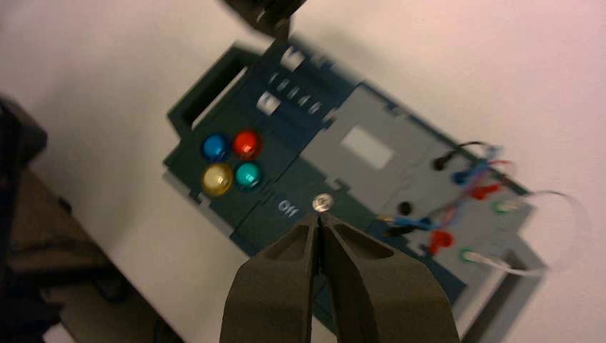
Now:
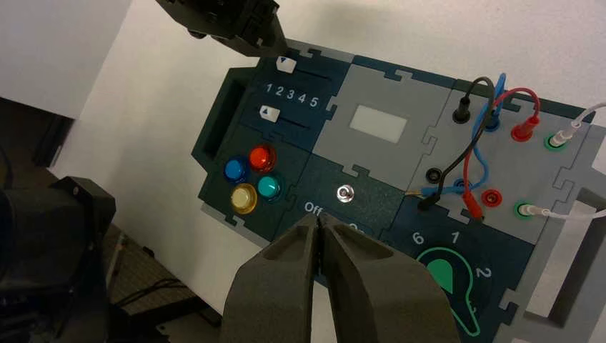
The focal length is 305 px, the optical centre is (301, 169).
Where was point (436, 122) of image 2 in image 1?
[416, 163]
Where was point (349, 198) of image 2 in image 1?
[325, 207]
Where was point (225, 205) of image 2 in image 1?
[194, 180]
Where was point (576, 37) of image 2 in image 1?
[519, 129]
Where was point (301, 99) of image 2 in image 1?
[303, 100]
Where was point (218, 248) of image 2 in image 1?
[157, 220]
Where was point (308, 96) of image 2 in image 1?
[311, 99]
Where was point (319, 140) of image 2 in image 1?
[310, 145]
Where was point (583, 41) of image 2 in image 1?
[523, 135]
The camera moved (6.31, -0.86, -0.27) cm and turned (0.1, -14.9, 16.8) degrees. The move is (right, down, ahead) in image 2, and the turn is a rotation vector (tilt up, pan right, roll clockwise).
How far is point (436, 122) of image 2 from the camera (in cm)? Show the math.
Match in image 1: (416, 163)
Lens distortion: small
With the camera's turn undone = (416, 163) rotated by (-0.1, 14.9, -16.8) degrees = (510, 112)
Parallax in x = 510 - 436 = 74 px
Pixels from centre = 510 - 301 = 209 px
Depth = (focal length * move right - pixels from centre * move ahead) / parallax = (305 * 6.31 - 209 * (-0.27)) / 74 = (1924.55 - (-56.43)) / 74 = 1980.98 / 74 = 26.8 cm
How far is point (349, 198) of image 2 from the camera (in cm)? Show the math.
Match in image 1: (325, 207)
Lens distortion: small
With the camera's turn undone = (325, 207) rotated by (-0.1, 14.9, -16.8) degrees = (418, 189)
Parallax in x = 418 - 349 = 69 px
Pixels from centre = 418 - 301 = 117 px
Depth = (focal length * move right - pixels from centre * move ahead) / parallax = (305 * 6.31 - 117 * (-0.27)) / 69 = (1924.55 - (-31.59)) / 69 = 1956.14 / 69 = 28.3 cm
